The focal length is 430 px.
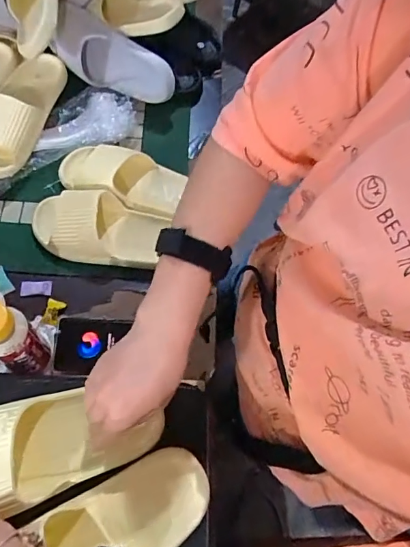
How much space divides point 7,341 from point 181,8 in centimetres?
60.3

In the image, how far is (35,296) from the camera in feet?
2.048

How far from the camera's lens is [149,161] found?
2.285 ft

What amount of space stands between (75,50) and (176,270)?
0.531 meters

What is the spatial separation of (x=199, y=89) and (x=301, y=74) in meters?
0.530

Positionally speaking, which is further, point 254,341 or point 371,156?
point 254,341

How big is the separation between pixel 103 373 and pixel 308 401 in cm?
17.1

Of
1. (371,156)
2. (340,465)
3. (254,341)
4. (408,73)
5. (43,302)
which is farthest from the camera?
(43,302)

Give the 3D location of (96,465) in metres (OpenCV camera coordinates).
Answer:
(-0.110, 0.192, 0.444)

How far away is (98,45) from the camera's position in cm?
68.7

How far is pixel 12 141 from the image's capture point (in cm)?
66.9

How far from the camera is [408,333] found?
25.0cm

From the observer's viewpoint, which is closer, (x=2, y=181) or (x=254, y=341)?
(x=254, y=341)

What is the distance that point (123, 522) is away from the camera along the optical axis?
427 mm

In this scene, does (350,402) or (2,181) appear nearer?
(350,402)

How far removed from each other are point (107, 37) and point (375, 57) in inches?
22.29

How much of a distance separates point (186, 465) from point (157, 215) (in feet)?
1.194

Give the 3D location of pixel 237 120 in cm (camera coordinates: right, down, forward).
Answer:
(2.6, -12.3, 34.1)

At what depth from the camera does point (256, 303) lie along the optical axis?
0.436 m

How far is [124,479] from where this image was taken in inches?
17.59

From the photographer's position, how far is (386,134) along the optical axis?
254mm

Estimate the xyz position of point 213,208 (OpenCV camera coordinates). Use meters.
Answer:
(0.007, -0.059, 0.385)

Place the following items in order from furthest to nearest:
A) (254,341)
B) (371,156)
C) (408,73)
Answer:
(254,341) > (371,156) > (408,73)
